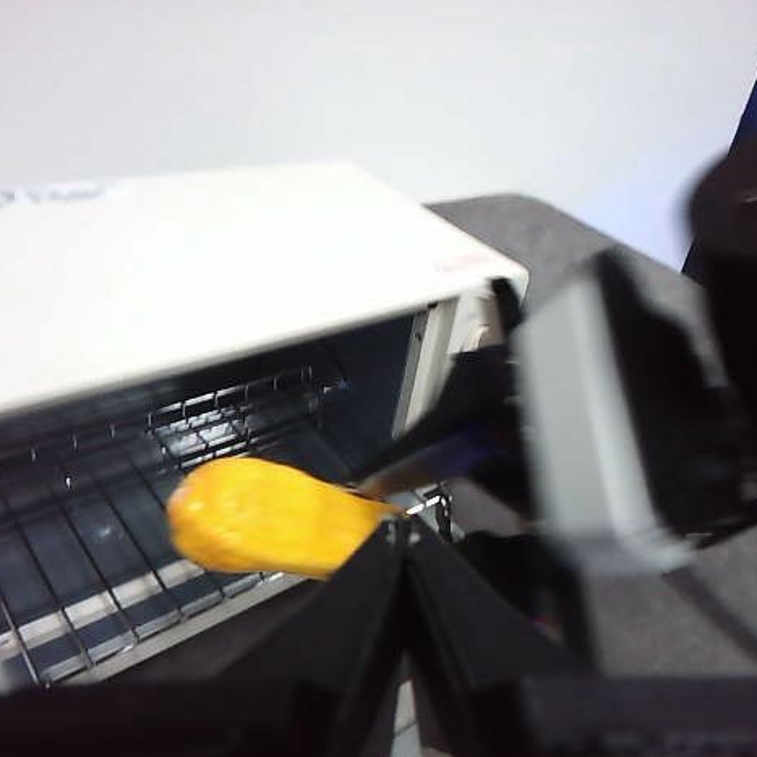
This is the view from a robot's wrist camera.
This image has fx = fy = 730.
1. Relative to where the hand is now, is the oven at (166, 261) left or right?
Left, I think.
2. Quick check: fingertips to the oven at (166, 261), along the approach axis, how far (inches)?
I'd say 11.3 inches.
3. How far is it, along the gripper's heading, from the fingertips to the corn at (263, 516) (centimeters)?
Approximately 7.3 centimeters.
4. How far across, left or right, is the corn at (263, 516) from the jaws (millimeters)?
Approximately 40 millimeters left.
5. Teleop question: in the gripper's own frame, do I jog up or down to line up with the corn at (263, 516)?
Move down.
